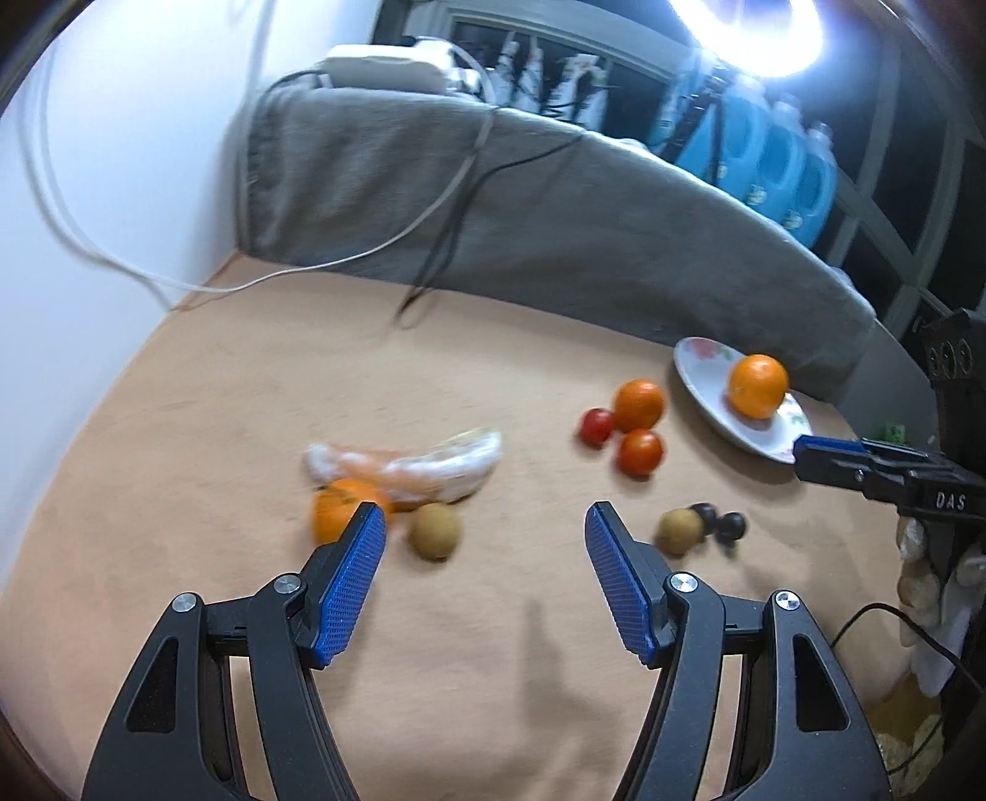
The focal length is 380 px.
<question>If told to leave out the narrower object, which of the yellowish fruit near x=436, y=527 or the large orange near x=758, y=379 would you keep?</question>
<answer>the large orange</answer>
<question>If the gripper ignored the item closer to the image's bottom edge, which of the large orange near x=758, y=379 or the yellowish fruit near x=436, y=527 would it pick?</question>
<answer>the large orange</answer>
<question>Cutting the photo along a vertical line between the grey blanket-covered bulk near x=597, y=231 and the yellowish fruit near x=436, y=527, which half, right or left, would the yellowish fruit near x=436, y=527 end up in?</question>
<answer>left</answer>
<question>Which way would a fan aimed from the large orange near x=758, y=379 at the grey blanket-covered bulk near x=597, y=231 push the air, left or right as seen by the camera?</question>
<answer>left</answer>
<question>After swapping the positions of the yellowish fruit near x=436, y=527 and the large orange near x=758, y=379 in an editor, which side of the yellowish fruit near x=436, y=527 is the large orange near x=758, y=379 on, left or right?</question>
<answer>left</answer>
